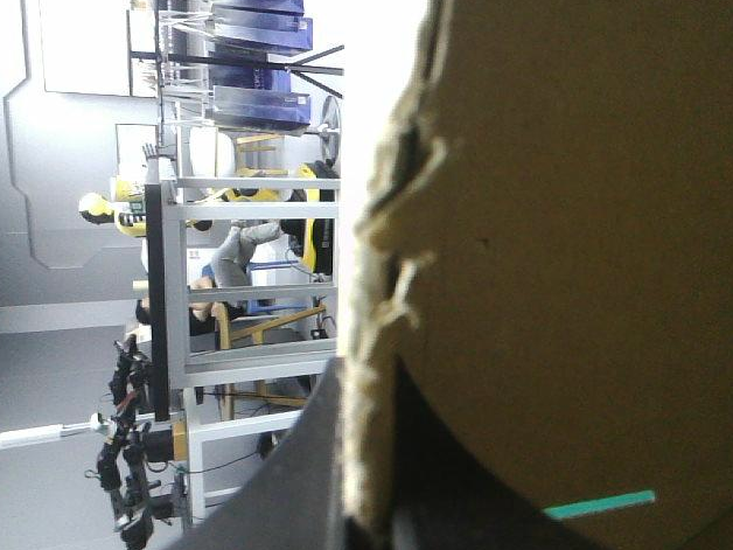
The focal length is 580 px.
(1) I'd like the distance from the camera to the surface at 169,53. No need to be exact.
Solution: about 80 in
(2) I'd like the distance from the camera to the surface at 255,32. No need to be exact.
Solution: about 78 in
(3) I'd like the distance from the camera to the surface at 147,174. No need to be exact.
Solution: about 71 in
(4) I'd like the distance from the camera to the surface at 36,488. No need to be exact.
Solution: about 120 in
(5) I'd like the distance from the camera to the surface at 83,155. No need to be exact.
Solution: about 158 in
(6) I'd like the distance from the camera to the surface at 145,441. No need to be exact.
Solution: about 72 in
